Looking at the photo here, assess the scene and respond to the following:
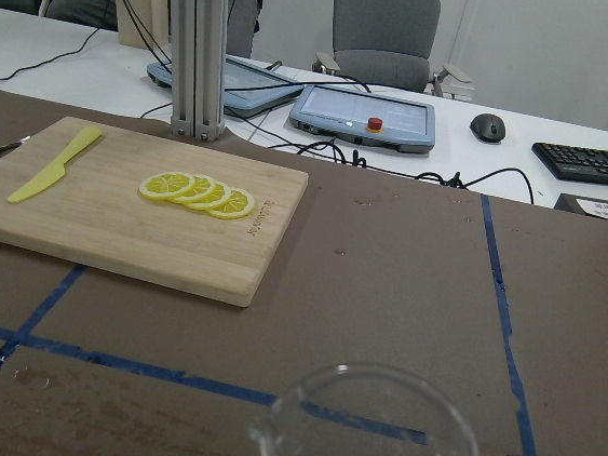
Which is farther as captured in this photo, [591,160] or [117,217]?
[591,160]

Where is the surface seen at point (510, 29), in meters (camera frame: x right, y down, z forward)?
(0.947, -0.910, 2.287)

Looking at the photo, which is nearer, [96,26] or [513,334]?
[513,334]

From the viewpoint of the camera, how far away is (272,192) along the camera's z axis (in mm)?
576

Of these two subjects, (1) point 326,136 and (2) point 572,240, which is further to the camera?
(1) point 326,136

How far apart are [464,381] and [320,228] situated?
0.23 meters

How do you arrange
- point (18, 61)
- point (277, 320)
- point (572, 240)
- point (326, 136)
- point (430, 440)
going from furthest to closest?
point (18, 61) → point (326, 136) → point (572, 240) → point (277, 320) → point (430, 440)

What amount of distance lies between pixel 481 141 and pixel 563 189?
0.21 m

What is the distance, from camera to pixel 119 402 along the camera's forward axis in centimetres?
35.3

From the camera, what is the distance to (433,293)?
49.6 centimetres

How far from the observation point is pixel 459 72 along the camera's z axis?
1970 mm

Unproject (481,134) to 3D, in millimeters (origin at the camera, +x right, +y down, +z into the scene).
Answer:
(393, -207, 1104)

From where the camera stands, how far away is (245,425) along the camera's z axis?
351 millimetres

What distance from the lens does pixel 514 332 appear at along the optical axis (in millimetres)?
465

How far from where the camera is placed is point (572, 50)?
2284 millimetres

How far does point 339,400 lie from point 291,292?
0.411 feet

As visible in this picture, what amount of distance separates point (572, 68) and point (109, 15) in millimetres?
2018

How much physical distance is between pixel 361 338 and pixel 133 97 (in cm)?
81.3

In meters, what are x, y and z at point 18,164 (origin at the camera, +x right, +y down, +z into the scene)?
(-0.311, -0.069, 0.553)

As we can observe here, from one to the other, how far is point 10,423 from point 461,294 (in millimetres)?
396

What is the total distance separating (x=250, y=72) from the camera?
3.814 ft

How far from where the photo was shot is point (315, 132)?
996 mm

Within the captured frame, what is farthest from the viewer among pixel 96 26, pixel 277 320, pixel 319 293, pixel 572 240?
pixel 96 26
